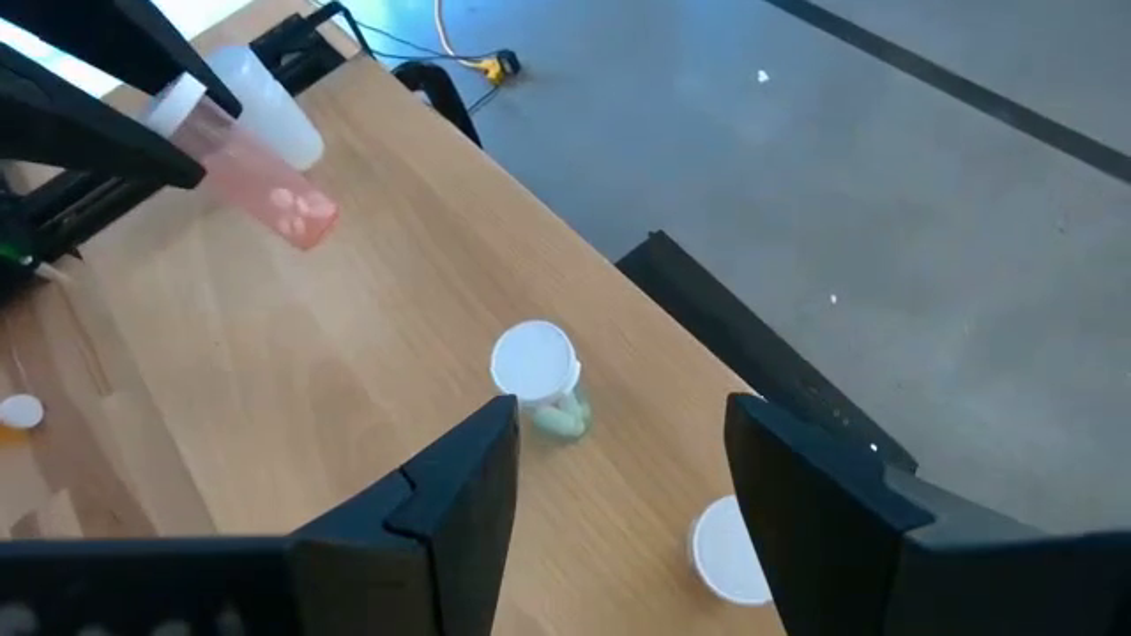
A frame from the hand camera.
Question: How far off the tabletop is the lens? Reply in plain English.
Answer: It's 22.1 centimeters up.

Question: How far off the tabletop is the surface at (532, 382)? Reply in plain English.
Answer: It's 5.9 centimeters up.

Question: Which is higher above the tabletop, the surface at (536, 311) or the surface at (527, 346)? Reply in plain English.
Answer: It's the surface at (527, 346).

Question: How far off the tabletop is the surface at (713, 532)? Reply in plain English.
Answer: It's 6.2 centimeters up.

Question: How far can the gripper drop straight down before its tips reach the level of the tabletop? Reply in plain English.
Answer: I'd estimate 11.4 centimeters.

